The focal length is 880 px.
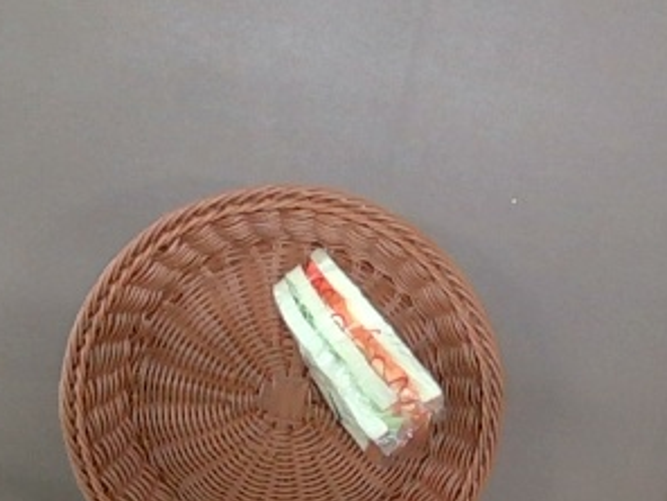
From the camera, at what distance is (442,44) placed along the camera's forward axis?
608 mm

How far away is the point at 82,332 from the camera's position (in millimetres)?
569

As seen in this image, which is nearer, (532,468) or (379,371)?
(379,371)

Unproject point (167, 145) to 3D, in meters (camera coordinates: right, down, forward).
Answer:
(-0.113, -0.070, 0.612)

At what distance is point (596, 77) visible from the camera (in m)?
0.61

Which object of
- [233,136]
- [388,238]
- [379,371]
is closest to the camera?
[379,371]

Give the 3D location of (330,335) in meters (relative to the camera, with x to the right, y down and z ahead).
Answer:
(-0.002, 0.054, 0.548)

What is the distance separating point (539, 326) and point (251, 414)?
217 millimetres

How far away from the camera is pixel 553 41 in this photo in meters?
0.61

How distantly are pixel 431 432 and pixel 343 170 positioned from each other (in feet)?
0.64

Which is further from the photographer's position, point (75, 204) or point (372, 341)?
point (75, 204)

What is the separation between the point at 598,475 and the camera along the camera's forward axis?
0.64 metres

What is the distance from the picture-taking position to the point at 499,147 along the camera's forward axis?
0.61 meters

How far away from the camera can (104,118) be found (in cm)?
61.0

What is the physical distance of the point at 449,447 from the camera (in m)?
0.60

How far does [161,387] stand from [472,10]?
0.34 m

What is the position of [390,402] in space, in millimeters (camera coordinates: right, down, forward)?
(34, 89, 502)

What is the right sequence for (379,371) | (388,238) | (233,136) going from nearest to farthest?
(379,371) → (388,238) → (233,136)

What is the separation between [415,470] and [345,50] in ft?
0.97

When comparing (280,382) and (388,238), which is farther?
(280,382)

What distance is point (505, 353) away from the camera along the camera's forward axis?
628 millimetres

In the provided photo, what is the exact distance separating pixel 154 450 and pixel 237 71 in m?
0.27

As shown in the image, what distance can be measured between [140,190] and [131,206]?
0.042ft
